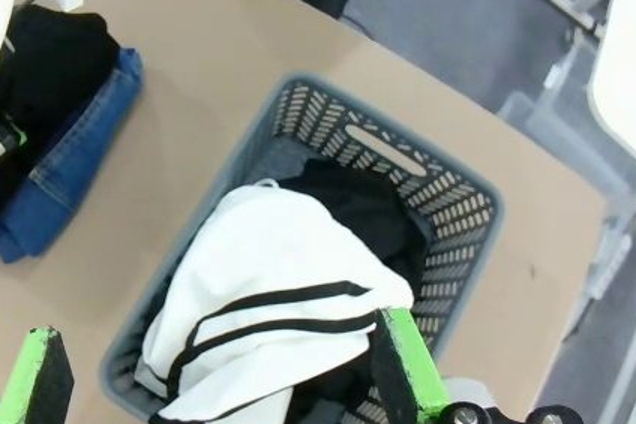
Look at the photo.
### Pulling the black garment at (60,63) to centre it in the picture: is the leading edge its left or right side? Return JSON.
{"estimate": "right"}

### Which side of centre would the black garment at (60,63) appear on in a copy of this photo wrongly mirrored left-to-right twice, right or left? Return JSON.
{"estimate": "left"}

### If the photo were rotated 180 degrees, which side would the jeans at (47,201) end up on, left or right? Return JSON.
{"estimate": "right"}

